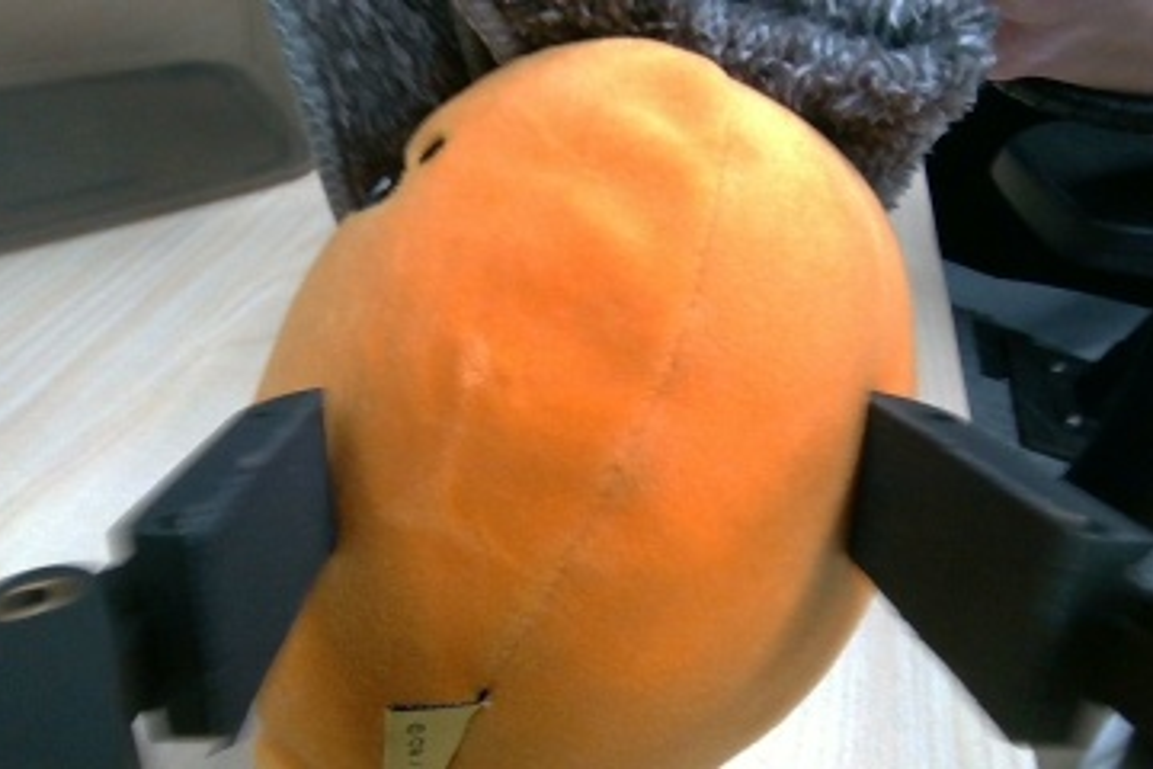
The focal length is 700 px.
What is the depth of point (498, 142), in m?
0.084
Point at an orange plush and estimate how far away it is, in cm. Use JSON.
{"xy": [600, 398], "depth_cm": 7.4}
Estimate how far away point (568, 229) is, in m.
0.078
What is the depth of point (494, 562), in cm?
7.6
